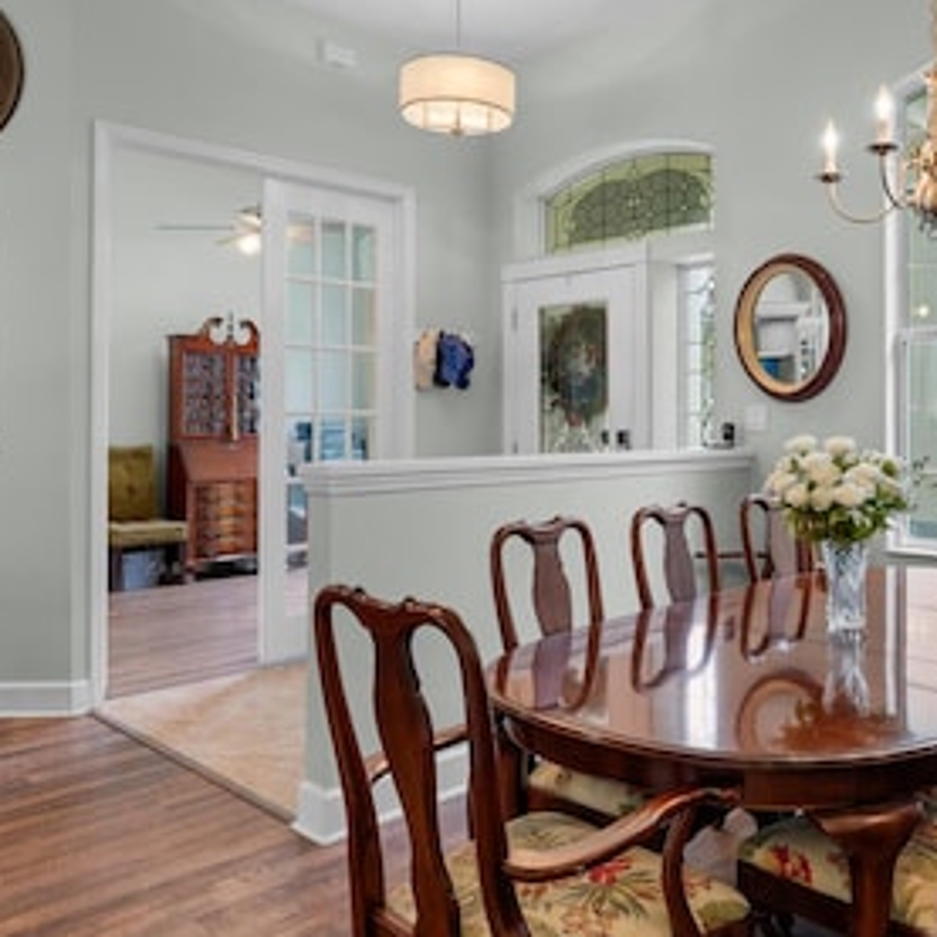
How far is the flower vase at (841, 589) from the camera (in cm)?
246.9
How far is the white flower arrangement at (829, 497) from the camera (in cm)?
239.3
